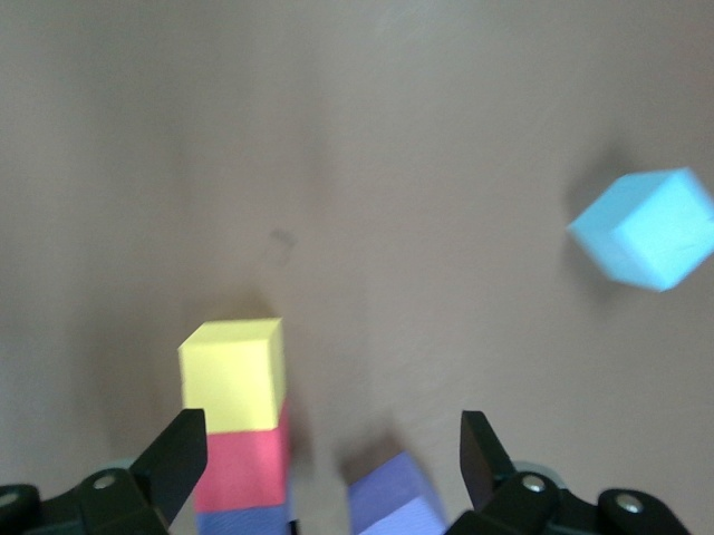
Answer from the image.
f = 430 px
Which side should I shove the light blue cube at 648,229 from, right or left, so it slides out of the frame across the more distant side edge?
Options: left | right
right
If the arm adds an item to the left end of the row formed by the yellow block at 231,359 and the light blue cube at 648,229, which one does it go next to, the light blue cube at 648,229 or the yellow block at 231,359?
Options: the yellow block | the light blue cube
the yellow block
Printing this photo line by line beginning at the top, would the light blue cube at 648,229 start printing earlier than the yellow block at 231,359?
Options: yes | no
yes
